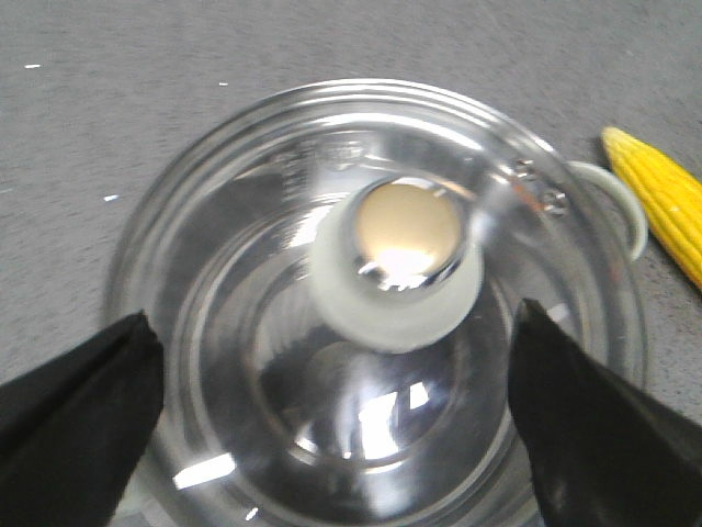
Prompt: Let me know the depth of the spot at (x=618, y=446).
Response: Estimated at 7.6cm.

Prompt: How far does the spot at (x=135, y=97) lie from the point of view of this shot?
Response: The camera is 45.1cm from the spot at (x=135, y=97).

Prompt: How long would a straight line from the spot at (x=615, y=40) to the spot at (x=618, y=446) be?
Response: Best guess: 56.3cm.

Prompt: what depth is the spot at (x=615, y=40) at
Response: 53.9cm, roughly.

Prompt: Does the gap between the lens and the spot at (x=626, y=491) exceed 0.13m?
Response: No.

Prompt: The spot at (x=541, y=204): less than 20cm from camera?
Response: No.

